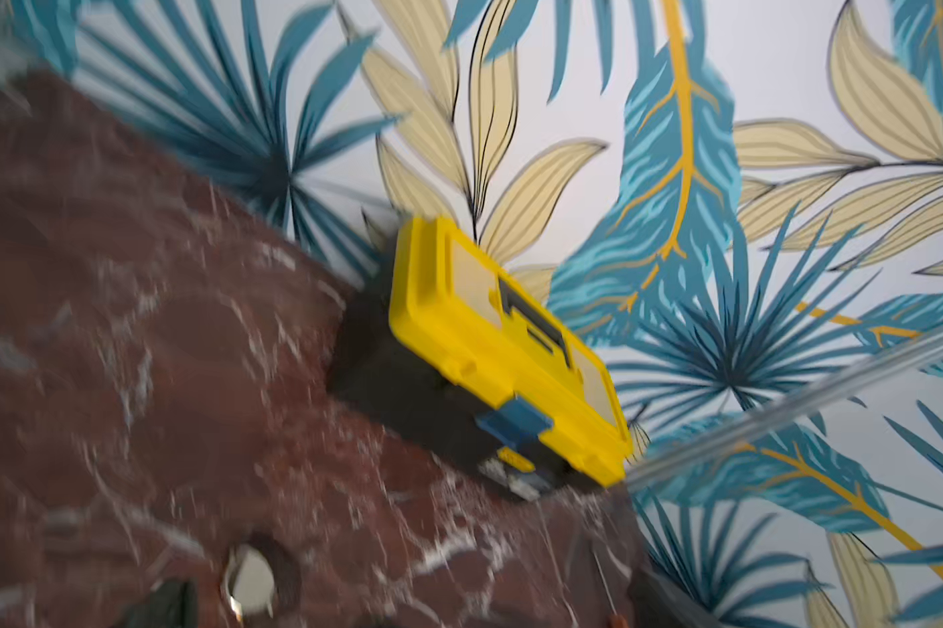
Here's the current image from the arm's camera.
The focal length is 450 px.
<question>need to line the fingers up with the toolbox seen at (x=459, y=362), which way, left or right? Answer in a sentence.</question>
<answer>From the hand's current position, the toolbox seen at (x=459, y=362) is to the right.</answer>
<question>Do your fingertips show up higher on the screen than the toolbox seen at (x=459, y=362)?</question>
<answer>No.</answer>
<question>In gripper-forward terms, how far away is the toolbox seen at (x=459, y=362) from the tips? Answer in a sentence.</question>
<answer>The forward offset of the toolbox seen at (x=459, y=362) from the gripper's fingertips along the tool axis is 0.312m.</answer>
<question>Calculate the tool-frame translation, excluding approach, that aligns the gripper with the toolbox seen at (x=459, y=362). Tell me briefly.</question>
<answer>It's 0.046m right and 0.124m down in the gripper's frame.</answer>
